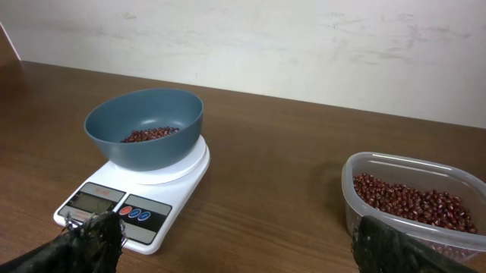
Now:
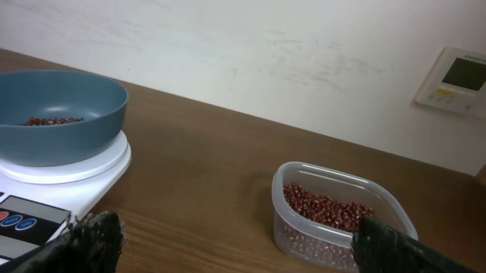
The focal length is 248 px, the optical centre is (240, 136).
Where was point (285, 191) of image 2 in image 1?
[355, 182]
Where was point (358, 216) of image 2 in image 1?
[440, 205]
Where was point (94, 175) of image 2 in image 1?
[185, 175]
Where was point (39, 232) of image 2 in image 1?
[153, 222]
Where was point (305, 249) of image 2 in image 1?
hidden
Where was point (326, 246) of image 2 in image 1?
hidden
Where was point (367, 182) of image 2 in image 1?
[451, 169]
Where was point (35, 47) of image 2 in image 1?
[123, 66]
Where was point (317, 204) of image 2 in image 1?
[392, 193]
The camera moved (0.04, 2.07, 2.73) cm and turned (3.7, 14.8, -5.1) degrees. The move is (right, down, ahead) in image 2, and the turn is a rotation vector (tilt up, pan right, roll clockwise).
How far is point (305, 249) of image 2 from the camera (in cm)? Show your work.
In image 1: hidden, so can't triangulate
Depth by eye ≈ 27.3 cm
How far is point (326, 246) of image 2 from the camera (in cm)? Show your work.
In image 1: hidden, so can't triangulate
Depth by eye ≈ 25.9 cm
